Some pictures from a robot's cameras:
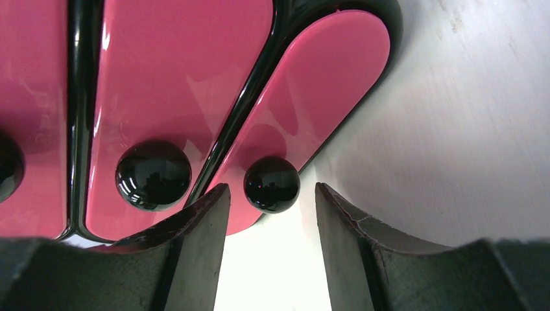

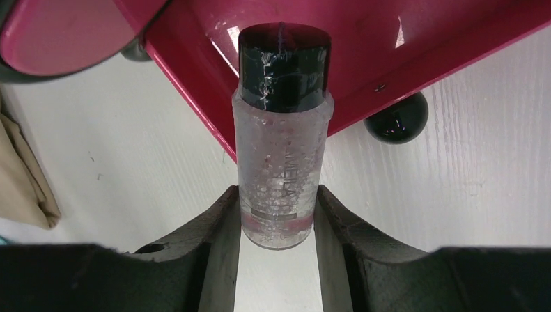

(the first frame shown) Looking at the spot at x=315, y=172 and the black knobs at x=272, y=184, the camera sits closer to the black knobs at x=272, y=184.
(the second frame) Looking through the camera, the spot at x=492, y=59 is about 5.8 inches away.
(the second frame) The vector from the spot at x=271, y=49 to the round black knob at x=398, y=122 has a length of 3.6 inches.
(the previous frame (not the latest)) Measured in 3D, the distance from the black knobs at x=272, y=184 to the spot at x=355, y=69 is 2.6 inches.
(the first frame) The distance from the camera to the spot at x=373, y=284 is 2.5 inches.
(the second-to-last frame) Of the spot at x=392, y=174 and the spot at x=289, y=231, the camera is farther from the spot at x=289, y=231.
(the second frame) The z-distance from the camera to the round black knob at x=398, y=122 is 5.9 inches.
